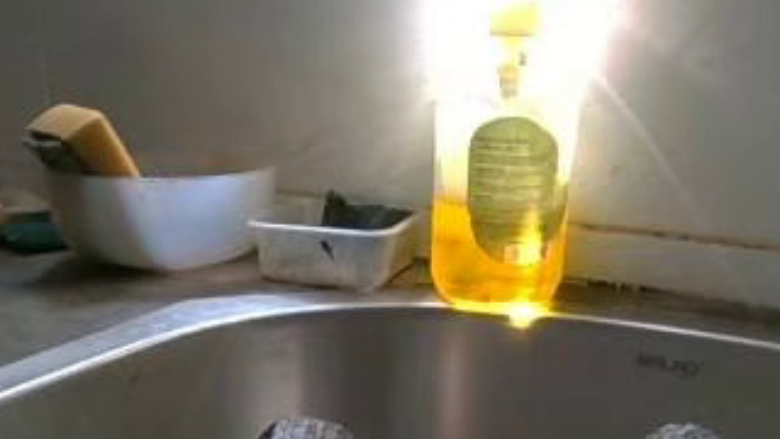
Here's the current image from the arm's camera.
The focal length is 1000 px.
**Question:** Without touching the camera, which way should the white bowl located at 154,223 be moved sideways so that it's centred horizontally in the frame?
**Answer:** right

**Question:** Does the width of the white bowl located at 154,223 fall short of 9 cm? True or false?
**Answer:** True

